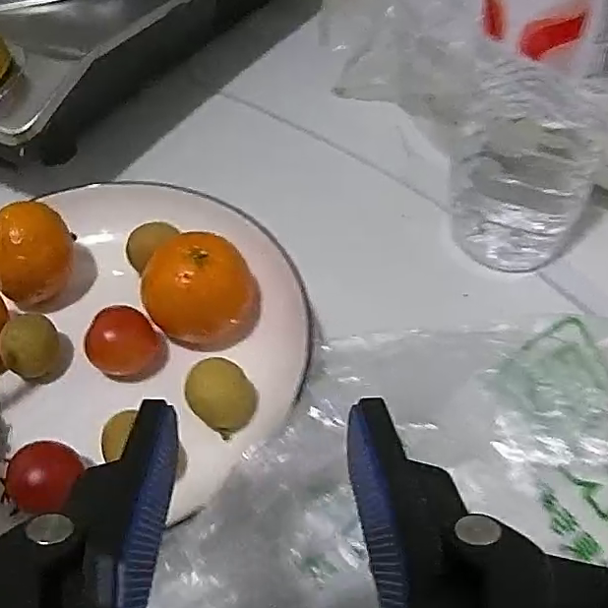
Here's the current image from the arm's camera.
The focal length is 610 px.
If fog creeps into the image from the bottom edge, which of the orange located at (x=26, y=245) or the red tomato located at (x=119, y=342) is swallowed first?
the red tomato
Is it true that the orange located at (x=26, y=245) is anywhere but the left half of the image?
no
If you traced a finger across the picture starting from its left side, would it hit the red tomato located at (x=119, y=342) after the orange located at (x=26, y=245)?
yes
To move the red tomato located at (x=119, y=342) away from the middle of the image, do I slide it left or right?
left
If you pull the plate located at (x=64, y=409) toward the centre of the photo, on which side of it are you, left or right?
right
